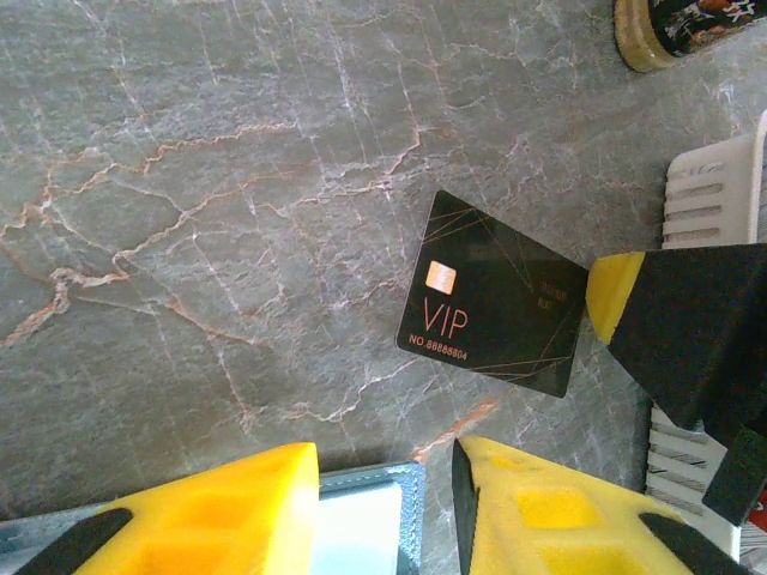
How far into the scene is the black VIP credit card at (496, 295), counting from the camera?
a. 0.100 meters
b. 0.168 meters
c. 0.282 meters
b. 0.168 meters
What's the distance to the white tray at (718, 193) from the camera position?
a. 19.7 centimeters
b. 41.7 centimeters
a. 19.7 centimeters
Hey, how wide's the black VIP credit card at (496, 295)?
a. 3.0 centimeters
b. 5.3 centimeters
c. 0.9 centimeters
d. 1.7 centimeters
b. 5.3 centimeters
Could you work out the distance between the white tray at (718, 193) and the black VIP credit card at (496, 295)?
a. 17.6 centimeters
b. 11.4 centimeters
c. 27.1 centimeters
b. 11.4 centimeters
